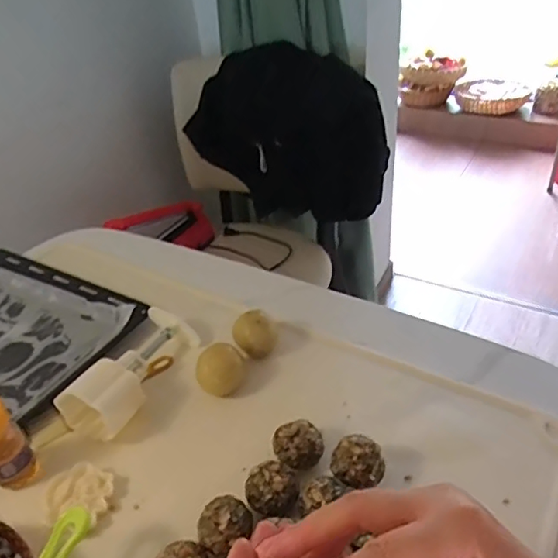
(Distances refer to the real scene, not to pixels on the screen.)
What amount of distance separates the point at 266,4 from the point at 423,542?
118.2cm

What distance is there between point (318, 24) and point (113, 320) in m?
0.90

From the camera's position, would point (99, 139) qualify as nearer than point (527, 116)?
Yes

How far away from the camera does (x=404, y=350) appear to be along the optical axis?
0.54 m

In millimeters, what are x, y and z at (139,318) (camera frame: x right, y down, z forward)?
(-154, 44, 591)

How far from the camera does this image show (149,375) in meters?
0.56

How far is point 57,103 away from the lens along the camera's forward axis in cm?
135.9

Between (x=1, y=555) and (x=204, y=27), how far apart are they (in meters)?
1.24

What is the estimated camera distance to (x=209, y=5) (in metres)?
1.25

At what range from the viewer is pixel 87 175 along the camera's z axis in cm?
141.4

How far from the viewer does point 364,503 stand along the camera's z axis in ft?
0.87

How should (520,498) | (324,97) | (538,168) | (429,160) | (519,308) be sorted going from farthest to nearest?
1. (429,160)
2. (538,168)
3. (519,308)
4. (324,97)
5. (520,498)

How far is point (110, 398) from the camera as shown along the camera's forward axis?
466 mm

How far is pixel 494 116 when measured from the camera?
2266 mm

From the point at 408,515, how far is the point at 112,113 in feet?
4.43

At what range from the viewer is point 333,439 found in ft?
1.56

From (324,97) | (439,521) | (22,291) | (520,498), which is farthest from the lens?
(324,97)

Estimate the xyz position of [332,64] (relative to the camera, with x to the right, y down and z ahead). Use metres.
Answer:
(0.107, -0.427, 1.065)

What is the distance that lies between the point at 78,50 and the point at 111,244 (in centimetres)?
83.2

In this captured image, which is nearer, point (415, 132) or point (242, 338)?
point (242, 338)

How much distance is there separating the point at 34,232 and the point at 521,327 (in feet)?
4.56

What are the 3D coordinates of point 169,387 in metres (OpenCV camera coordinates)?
(-0.108, 0.107, 0.529)

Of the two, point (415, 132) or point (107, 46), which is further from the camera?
point (415, 132)
